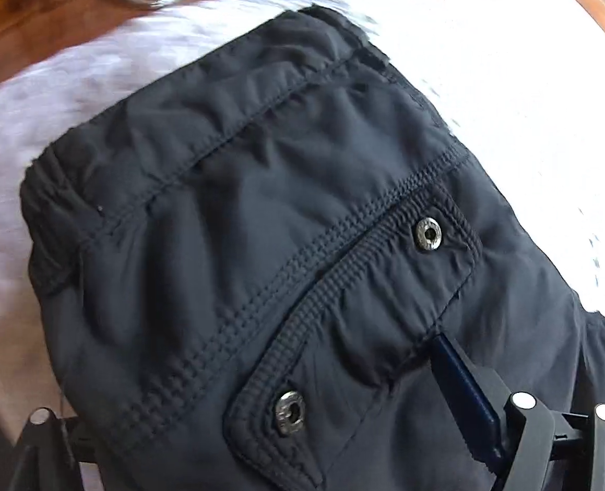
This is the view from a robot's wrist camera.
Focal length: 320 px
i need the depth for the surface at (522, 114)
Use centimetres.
The depth is 37.9cm.
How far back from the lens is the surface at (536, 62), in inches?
24.9in.
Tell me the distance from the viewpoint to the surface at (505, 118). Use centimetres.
Maybe 33.6cm.
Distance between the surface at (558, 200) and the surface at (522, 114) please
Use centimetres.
Just about 15.4cm.
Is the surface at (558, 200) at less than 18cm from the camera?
No.
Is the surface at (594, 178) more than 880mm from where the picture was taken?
No.
